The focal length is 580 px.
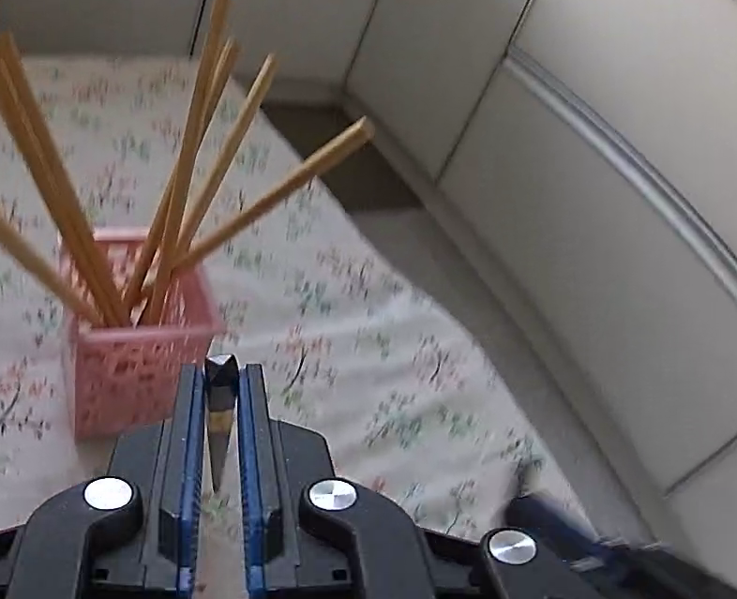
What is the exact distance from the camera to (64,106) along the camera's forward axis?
1.589ft

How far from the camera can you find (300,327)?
435 mm

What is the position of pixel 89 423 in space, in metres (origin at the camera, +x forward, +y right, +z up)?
(0.290, -0.151, -0.072)

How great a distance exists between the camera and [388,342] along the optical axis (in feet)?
1.513

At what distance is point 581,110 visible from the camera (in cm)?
85.6

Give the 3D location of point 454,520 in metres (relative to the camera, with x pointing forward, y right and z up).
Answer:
(0.371, 0.064, -0.148)

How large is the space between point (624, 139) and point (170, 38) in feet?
2.741

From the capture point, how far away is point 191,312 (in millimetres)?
290

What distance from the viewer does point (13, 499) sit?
0.257 meters

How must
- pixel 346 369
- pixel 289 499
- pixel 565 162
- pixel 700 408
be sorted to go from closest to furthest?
pixel 289 499 → pixel 346 369 → pixel 700 408 → pixel 565 162

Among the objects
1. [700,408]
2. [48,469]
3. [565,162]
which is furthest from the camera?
[565,162]

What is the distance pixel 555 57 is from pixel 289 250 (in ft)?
2.124

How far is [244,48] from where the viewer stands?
1.096 m

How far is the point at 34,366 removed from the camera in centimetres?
31.4

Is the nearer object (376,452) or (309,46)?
(376,452)

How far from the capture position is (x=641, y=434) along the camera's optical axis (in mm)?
851

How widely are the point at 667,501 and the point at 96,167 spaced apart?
0.927 meters

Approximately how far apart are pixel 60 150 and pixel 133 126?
0.085 m

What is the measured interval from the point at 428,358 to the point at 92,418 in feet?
0.873

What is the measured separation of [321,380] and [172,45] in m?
0.875

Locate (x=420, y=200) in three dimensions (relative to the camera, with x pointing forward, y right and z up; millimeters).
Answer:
(1229, 115, 208)

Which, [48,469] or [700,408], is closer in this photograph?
[48,469]

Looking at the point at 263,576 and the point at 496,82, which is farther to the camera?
the point at 496,82
